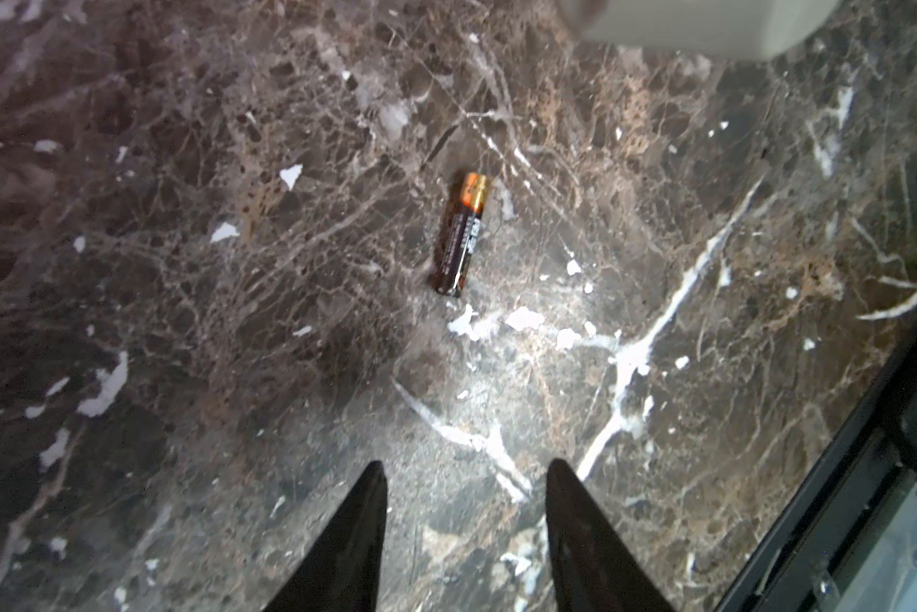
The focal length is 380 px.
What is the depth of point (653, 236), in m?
0.163
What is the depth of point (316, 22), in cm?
13.1
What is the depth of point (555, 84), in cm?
15.1
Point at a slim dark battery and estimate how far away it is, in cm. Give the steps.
Location: (465, 224)
Endpoints: (448, 294), (477, 174)
Apparent size = sqrt((477 - 448)^2 + (294 - 174)^2) = 123 px
Actual size ≈ 4.2 cm
Depth = focal length * actual size / apparent size = 380 * 4.2 / 123 = 13.0 cm
